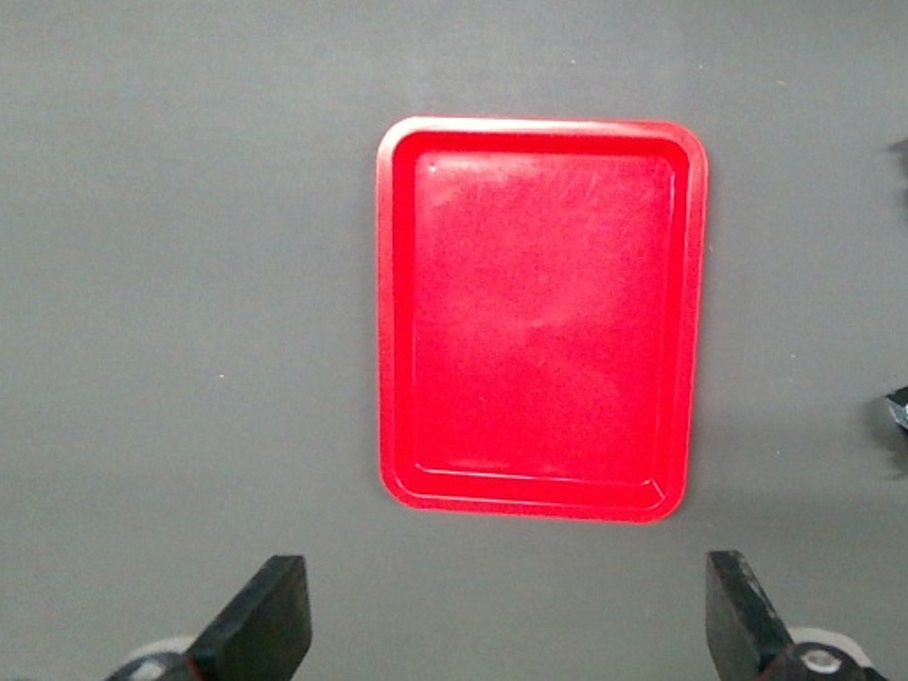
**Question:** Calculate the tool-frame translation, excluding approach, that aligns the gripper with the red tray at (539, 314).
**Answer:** left 2 millimeters, up 47 millimeters

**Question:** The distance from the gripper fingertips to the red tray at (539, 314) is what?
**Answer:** 433 millimeters

